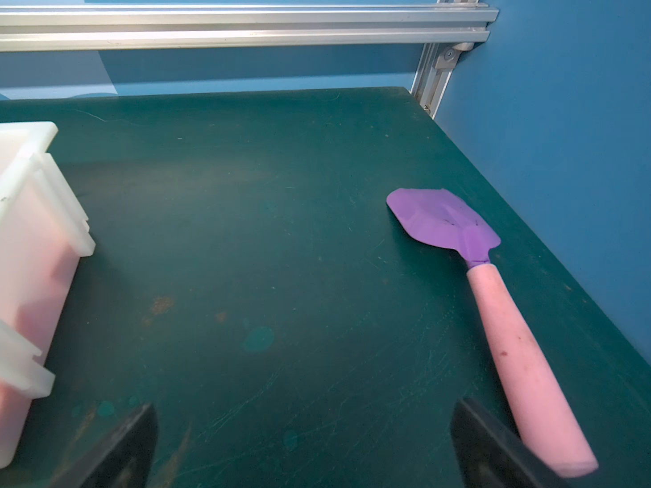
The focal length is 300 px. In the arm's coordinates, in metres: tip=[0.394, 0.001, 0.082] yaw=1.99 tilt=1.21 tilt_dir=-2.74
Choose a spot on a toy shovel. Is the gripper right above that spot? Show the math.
Toy shovel: pixel (436, 218)
Going straight down, the gripper lands at: (283, 461)
Gap right in the image: about 0.115 m
Gap up in the image: about 0.143 m
Image right, in the arm's axes = (cos(yaw), sin(yaw)) = (cos(1.99), sin(1.99)) = (-0.407, 0.913)
Image up, in the arm's axes = (-sin(yaw), cos(yaw)) = (-0.913, -0.407)
Move = gap right * image right + gap up * image up = 0.115 * (-0.407, 0.913) + 0.143 * (-0.913, -0.407) = (-0.177, 0.047) m
Target = tip + move = (0.394, 0.001) + (-0.177, 0.047) = (0.217, 0.048) m
Length of the move = sqrt((-0.177)^2 + 0.047^2) = 0.183 m
Lined up (within 0.02 m)? 0.183 >= 0.02, so no
